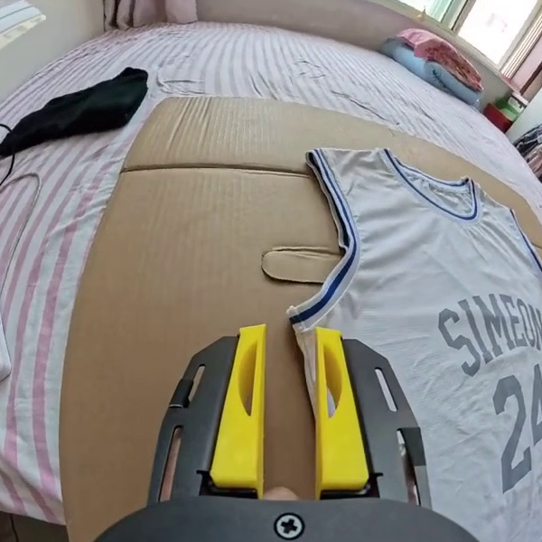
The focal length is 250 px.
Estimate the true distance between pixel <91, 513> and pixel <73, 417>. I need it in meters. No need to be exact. 0.08 m
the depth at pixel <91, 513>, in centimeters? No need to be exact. 10 cm
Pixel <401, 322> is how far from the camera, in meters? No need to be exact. 0.23 m
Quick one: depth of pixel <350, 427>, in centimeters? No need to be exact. 6 cm
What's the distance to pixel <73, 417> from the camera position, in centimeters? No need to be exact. 14 cm
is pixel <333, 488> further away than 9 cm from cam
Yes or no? no
